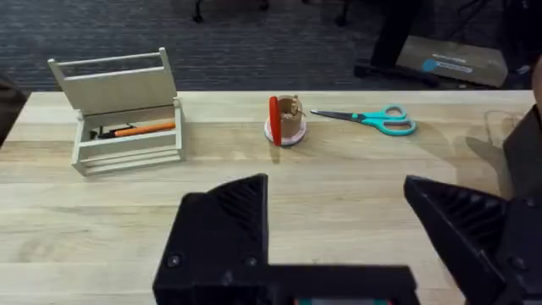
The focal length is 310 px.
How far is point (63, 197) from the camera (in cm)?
53.2
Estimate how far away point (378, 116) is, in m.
0.624
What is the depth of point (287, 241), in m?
0.493
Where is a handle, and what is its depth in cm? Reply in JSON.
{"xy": [273, 101], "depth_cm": 48.2}
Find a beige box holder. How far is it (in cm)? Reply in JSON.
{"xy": [117, 97], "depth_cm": 56.4}
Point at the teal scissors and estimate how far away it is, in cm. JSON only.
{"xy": [381, 119], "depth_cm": 61.8}
